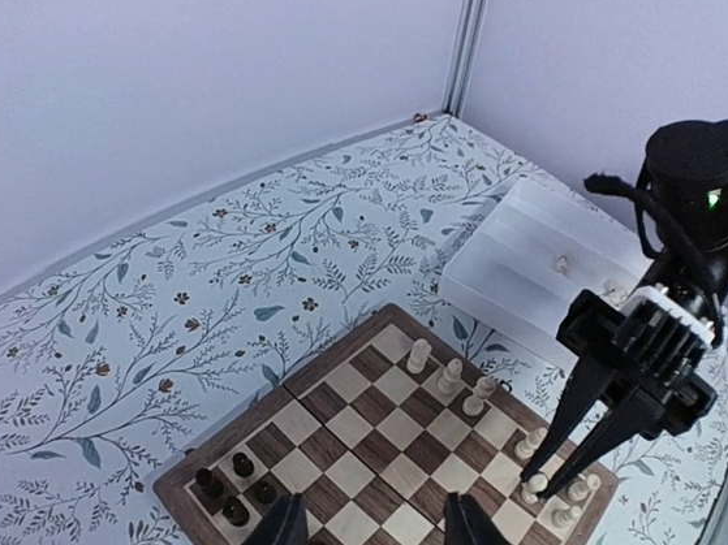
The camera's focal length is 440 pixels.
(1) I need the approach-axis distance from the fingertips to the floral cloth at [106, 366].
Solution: That'd be 252 mm.
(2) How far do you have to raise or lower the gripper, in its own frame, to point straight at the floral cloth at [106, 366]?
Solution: The up/down move of the end effector in its own frame that lines it up with the floral cloth at [106, 366] is 149 mm down.
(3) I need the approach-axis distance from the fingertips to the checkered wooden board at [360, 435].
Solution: That'd be 203 mm.
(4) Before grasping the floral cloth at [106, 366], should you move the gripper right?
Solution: no
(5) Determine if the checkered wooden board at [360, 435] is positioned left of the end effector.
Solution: yes
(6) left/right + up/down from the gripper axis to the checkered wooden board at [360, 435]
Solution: You'd move 14 mm to the left and 172 mm down.
